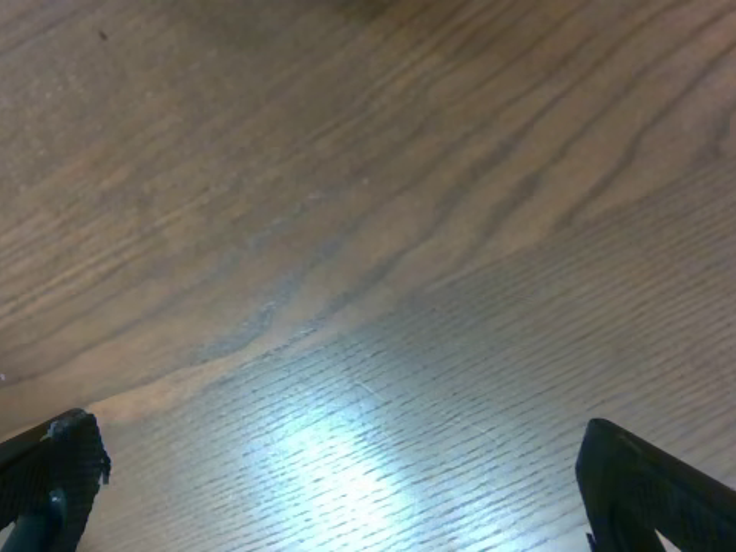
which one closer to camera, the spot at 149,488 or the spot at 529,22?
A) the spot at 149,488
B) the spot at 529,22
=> B
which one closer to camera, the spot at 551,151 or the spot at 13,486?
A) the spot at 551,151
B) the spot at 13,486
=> B
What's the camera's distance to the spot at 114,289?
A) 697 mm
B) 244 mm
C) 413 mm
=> B
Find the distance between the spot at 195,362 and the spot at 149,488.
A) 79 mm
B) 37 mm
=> A
